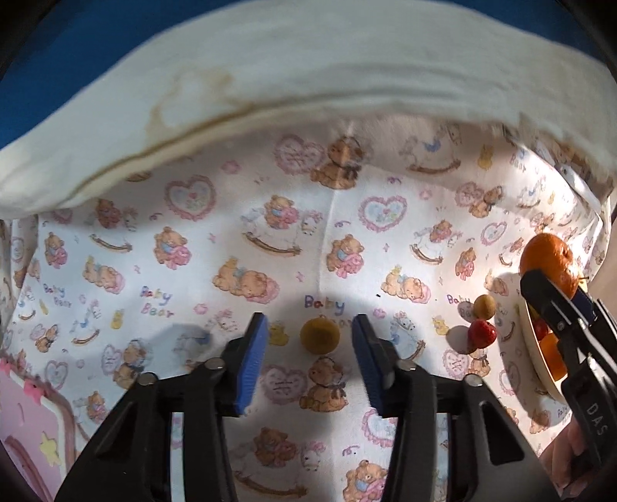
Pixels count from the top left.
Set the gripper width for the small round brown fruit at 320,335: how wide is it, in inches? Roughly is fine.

Roughly 1 in

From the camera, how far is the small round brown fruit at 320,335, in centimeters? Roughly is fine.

Roughly 14 cm

